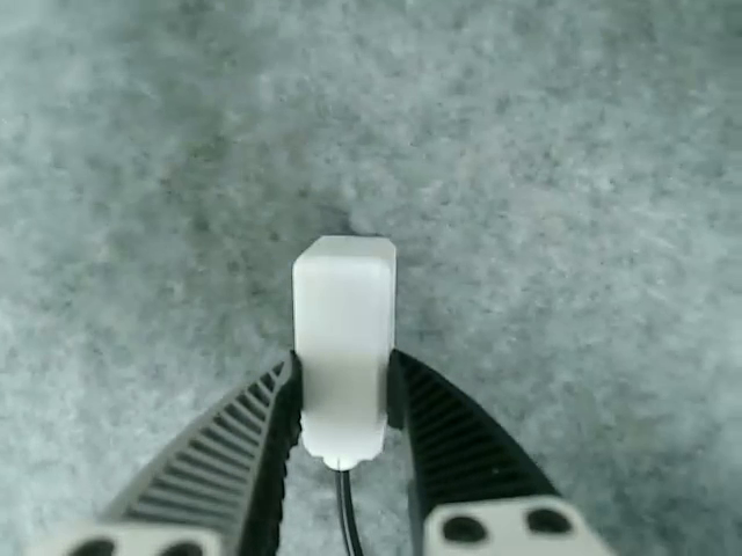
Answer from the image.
Determine the physical width of the white corded connector seen at column 343, row 306. Answer in metres.
Answer: 0.022 m.
How long is the white corded connector seen at column 343, row 306 please? Answer in metres.
Answer: 0.057 m.
Report the depth value at the white corded connector seen at column 343, row 306. Answer in metres.
Answer: 0.115 m.
